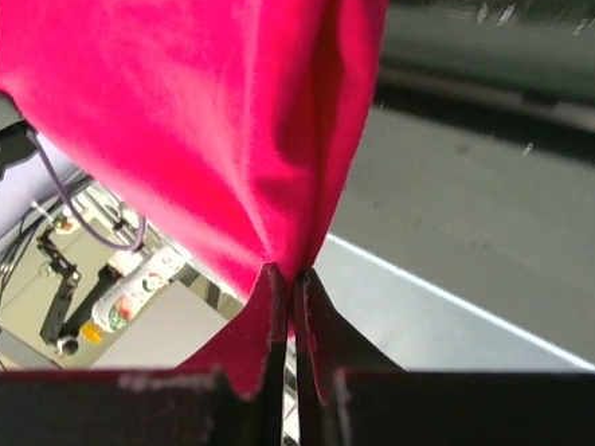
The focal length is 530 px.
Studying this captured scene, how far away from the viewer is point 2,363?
81.6 centimetres

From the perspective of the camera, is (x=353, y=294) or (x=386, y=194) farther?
(x=353, y=294)

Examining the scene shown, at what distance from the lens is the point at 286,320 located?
0.10m

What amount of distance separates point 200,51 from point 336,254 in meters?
0.20

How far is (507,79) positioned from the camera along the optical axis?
0.15 metres

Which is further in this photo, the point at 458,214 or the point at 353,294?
the point at 353,294

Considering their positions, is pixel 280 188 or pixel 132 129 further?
pixel 132 129

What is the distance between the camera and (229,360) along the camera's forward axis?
82 millimetres

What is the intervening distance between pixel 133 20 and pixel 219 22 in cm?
5.2

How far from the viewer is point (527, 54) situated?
13.6cm

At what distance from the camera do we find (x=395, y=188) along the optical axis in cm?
23.1

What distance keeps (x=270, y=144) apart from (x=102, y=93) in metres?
0.12

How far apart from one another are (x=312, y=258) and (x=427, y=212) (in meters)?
0.10

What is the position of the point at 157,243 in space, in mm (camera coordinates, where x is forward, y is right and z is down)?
(964, -256, 38)

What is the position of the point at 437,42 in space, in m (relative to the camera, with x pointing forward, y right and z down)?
(0.154, 0.042, -0.054)

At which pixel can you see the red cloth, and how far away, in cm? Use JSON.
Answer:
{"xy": [199, 67], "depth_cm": 17.2}

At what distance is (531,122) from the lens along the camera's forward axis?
15.5 cm

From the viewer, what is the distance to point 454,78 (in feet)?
0.53
